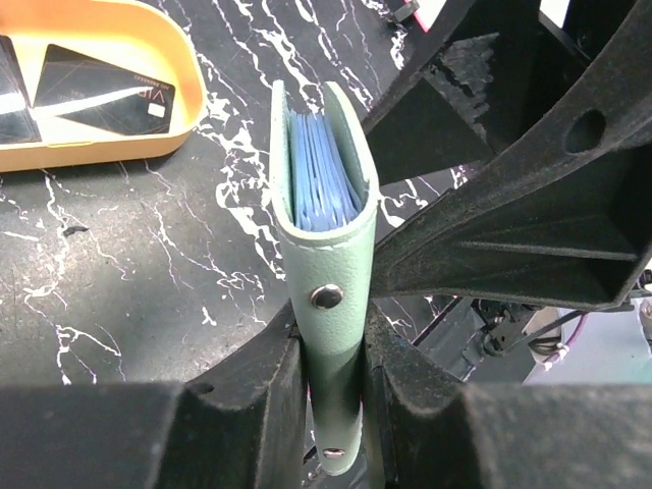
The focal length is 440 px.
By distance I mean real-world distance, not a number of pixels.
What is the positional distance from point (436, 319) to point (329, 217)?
0.387 meters

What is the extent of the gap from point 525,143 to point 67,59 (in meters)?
0.325

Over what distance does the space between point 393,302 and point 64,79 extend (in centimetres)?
31.9

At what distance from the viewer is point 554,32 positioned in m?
0.133

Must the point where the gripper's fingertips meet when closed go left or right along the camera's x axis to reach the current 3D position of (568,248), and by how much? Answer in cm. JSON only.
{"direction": "right", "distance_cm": 6.3}

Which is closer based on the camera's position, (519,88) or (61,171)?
(519,88)

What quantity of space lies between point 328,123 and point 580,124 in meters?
0.059

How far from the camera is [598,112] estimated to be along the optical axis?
3.44 inches

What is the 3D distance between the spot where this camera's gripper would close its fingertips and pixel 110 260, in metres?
0.212

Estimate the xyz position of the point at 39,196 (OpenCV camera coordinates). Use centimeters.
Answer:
(-18.4, -3.1, 28.7)

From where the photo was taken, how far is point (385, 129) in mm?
153

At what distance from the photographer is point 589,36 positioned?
123 mm

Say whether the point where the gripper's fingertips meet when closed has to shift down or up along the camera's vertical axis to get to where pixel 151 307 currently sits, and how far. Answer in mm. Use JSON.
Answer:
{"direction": "down", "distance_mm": 24}

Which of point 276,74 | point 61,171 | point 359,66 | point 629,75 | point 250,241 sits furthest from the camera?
point 359,66

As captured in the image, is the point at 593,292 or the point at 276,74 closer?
the point at 593,292

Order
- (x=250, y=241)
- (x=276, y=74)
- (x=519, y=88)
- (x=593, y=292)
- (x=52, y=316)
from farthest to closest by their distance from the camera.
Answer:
(x=276, y=74)
(x=250, y=241)
(x=52, y=316)
(x=519, y=88)
(x=593, y=292)

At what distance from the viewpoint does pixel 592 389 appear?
0.105 ft

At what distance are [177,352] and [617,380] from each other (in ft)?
2.048

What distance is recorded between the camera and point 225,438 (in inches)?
1.70

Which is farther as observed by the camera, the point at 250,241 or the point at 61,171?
the point at 250,241

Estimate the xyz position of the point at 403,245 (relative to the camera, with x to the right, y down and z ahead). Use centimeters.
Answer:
(2.2, 0.0, 12.2)

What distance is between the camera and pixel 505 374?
48.5 centimetres

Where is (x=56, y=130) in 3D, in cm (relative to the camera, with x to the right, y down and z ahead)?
(-17.8, -7.5, 29.6)

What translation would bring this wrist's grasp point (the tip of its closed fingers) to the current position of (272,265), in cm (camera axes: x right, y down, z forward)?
(-4.6, -0.2, 21.5)

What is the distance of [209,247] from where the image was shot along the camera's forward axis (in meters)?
0.340

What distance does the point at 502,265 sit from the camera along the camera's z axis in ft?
0.440

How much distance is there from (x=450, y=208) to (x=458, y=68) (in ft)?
0.182
